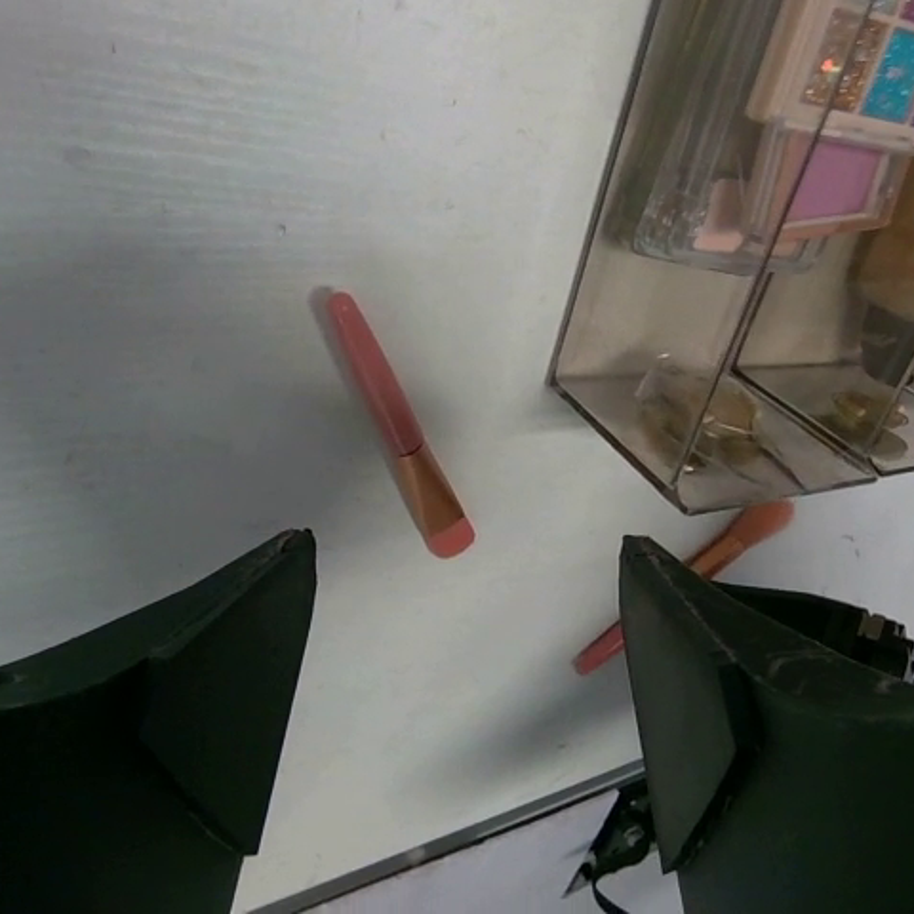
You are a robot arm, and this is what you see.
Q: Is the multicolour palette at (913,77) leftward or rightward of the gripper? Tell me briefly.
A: Confirmed: right.
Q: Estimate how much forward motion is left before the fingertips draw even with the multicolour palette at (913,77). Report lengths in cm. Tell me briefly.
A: About 9.2 cm, forward only.
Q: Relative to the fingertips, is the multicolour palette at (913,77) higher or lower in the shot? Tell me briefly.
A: The multicolour palette at (913,77) is higher in the shot.
